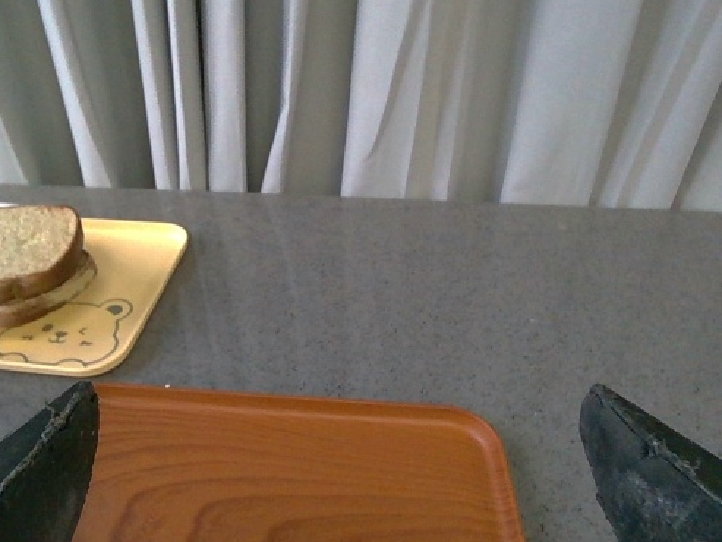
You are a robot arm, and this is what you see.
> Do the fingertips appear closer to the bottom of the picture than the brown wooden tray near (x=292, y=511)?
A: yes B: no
B: no
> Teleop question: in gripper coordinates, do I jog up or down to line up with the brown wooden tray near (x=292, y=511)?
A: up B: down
B: down
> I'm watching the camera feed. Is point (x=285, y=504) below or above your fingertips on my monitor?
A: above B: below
B: below
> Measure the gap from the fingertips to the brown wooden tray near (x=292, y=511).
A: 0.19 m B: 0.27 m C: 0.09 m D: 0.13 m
B: 0.27 m
